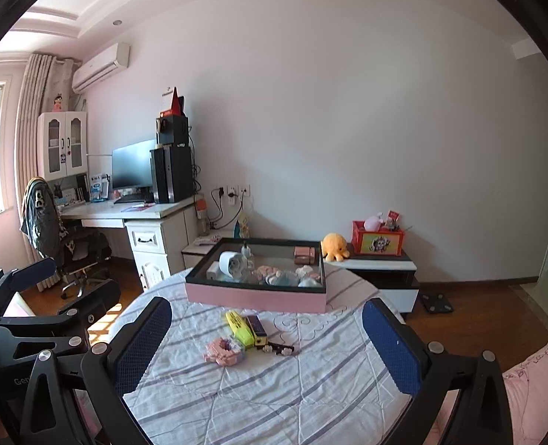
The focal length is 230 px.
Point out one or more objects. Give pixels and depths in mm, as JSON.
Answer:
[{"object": "striped quilted cloth", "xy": [270, 397], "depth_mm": 227}, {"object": "pink box", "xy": [255, 296], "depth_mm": 406}, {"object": "pink block toy", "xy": [223, 352], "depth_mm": 281}, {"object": "low cabinet", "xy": [377, 271], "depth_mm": 1197}, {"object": "yellow highlighter", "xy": [239, 328], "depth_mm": 332}, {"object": "dark rectangular bar", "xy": [257, 328], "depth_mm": 335}]

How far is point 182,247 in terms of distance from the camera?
1377 millimetres

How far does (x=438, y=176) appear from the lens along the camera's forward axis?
4.336 feet

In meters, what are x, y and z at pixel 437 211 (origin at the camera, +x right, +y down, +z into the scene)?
(1.214, -0.101, 1.383)

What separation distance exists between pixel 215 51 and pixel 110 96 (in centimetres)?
115.7

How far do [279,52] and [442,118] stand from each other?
1.25m

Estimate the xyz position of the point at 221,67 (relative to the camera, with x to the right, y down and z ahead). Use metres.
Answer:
(-0.369, -1.151, 1.369)

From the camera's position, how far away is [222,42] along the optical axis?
4.291 feet

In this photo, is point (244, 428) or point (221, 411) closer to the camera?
point (244, 428)

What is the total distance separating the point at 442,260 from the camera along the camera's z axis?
1.46 m

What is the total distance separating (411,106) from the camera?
4.054 ft

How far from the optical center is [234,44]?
130.4 cm

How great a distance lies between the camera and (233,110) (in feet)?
4.75

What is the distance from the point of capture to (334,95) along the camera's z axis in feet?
4.33

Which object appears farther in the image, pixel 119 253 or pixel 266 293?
pixel 119 253

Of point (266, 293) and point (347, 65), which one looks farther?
point (347, 65)

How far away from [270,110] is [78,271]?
1.91m

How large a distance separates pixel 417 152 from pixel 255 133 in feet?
3.73
